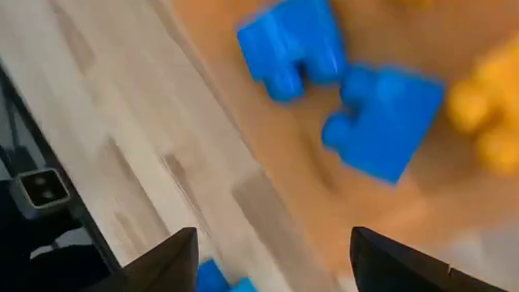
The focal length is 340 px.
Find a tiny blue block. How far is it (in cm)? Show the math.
Pixel: (291, 39)
Edges: (248, 66), (339, 29)
Apparent size = sqrt((339 - 248)^2 + (66 - 29)^2) = 98 px
True size ≈ 6.3 cm
Depth = focal length * true size / apparent size = 340 * 6.3 / 98 = 21.9 cm
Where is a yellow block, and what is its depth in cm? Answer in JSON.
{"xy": [509, 103], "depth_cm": 17.5}
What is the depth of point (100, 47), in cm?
33.4
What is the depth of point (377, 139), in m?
0.205
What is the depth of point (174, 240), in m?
0.094
